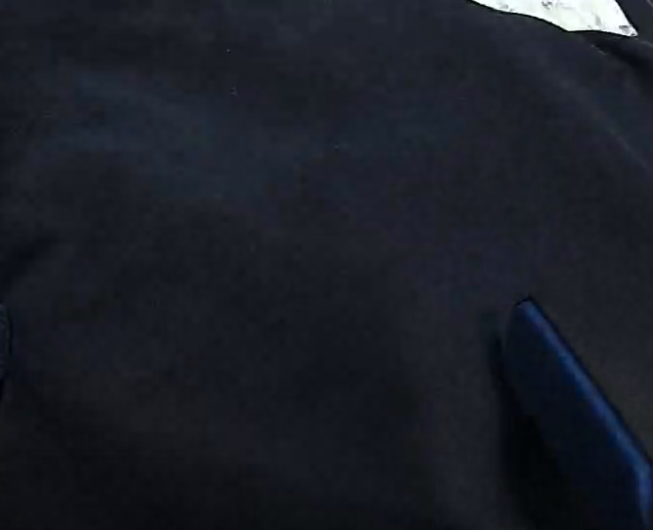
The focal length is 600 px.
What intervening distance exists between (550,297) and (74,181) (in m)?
0.10

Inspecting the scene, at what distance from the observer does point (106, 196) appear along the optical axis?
4.32 inches

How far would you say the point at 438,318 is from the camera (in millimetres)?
117

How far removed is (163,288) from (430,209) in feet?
0.19

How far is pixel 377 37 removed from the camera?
0.478 feet

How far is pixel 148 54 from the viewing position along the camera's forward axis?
0.414ft

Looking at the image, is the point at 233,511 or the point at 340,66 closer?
the point at 233,511

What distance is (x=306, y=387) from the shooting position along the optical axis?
105mm

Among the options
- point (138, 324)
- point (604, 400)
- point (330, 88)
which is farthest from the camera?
point (330, 88)

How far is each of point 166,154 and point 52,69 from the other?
0.03m

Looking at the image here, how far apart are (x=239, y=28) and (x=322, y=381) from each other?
0.09 metres

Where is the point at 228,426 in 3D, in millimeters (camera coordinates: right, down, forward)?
(-16, 28, 98)

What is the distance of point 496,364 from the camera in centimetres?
11.5

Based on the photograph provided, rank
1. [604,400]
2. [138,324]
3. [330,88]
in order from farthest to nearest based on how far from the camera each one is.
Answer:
[330,88], [138,324], [604,400]

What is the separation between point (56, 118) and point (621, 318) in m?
0.13

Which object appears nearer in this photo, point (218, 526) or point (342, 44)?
point (218, 526)

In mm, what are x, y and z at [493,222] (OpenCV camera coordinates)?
(37, -8, 129)

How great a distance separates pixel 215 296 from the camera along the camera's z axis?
10.8 centimetres

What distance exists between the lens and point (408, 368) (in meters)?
0.11

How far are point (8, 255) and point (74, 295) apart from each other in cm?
1.5

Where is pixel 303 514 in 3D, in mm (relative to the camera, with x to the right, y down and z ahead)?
(-3, 41, 92)

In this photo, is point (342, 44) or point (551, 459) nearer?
point (551, 459)

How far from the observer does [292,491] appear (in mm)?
94
